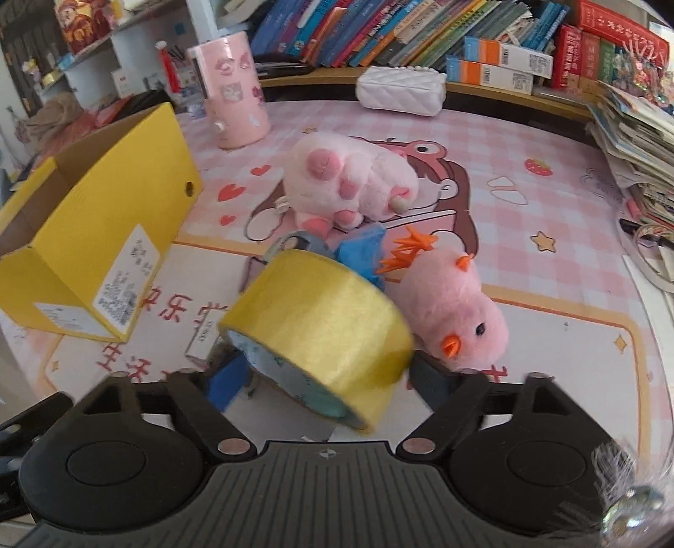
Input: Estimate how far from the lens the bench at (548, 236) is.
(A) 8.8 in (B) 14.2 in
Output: A
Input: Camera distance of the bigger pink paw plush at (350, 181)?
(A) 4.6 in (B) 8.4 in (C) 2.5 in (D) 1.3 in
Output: B
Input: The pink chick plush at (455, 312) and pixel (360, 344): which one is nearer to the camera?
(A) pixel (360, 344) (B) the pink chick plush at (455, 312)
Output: A
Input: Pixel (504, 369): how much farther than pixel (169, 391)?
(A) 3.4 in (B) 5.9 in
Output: A
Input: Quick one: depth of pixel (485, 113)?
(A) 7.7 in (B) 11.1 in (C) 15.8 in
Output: C
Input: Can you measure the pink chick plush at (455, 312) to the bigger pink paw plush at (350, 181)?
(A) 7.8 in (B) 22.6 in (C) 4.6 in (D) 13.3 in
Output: C
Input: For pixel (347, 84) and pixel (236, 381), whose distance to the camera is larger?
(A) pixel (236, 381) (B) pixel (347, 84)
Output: B
